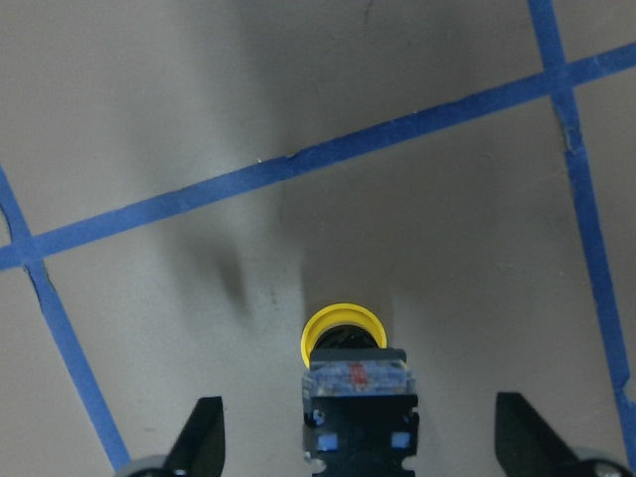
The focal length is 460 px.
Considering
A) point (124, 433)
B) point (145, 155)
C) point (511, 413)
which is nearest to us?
point (511, 413)

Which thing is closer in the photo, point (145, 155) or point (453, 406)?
point (145, 155)

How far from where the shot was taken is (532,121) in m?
0.191

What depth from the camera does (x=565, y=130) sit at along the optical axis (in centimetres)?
19.3

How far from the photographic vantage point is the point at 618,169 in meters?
0.197

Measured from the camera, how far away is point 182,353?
0.665ft

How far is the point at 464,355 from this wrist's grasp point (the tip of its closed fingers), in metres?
0.073

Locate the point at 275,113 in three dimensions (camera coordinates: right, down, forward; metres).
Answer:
(-0.018, -0.051, 0.186)

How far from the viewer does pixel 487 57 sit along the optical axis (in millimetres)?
185

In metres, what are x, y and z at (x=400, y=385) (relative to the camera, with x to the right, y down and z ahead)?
(0.027, 0.048, 0.154)

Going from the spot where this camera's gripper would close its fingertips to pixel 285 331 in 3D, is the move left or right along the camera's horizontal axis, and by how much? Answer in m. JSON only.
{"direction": "left", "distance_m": 0.028}

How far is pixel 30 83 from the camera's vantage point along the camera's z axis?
0.587 ft

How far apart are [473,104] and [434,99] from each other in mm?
16

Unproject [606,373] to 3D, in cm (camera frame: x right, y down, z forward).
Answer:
(13.4, 6.2, 21.5)

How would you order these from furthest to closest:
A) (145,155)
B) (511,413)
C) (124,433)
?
1. (124,433)
2. (145,155)
3. (511,413)

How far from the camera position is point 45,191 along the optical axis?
187 millimetres

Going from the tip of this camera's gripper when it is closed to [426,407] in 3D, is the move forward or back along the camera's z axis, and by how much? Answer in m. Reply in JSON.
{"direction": "forward", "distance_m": 0.054}

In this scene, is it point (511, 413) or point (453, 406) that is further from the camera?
point (453, 406)

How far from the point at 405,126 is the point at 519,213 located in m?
0.062

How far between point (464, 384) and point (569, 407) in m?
0.053

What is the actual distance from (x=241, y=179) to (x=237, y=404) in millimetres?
102

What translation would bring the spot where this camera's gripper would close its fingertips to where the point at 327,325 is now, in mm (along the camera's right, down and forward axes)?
(-10, -20, 42)

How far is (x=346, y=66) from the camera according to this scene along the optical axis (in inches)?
7.23

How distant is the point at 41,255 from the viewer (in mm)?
192

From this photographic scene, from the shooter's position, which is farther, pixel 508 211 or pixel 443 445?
pixel 443 445

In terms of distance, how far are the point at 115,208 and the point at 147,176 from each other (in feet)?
0.062

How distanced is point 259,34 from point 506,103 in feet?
0.339
